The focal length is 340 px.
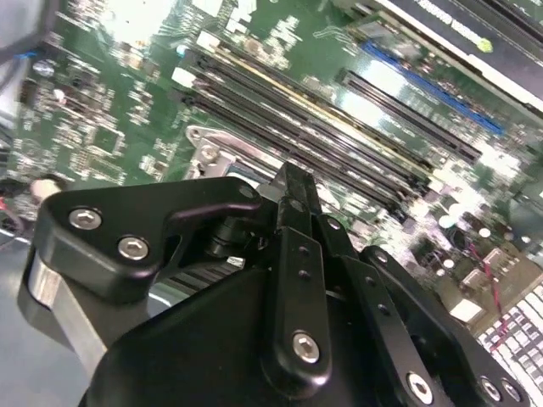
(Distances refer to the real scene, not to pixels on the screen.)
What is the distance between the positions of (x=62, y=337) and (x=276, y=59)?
15.7cm

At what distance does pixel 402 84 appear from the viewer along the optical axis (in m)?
0.182

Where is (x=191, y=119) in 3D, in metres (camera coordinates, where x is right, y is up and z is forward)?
(-0.046, 0.048, 0.195)

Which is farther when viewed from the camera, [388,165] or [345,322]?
[388,165]

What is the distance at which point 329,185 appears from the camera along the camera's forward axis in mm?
208

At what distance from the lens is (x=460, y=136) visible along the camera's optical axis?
195mm

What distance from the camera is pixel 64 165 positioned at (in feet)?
0.687

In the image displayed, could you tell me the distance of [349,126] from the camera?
19.2cm

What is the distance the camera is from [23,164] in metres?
0.210

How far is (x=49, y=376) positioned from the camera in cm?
26.0

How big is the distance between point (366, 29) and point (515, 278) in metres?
0.176

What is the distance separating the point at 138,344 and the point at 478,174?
0.214 metres

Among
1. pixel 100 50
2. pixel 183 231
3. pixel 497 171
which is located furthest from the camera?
pixel 497 171

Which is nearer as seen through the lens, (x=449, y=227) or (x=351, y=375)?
(x=351, y=375)

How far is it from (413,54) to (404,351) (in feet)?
0.356

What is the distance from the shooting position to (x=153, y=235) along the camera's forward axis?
0.076 metres

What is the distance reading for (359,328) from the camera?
8.1cm

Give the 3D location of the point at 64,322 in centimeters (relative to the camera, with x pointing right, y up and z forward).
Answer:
(-4.3, -2.6, 7.0)

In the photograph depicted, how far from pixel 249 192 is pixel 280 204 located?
1.3 centimetres

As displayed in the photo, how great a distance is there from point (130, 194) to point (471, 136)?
0.191m

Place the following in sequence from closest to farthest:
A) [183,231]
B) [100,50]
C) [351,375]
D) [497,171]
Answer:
[351,375] → [183,231] → [100,50] → [497,171]

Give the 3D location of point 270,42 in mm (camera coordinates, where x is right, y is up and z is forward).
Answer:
(0, 84, 176)

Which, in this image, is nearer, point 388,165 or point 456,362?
point 456,362
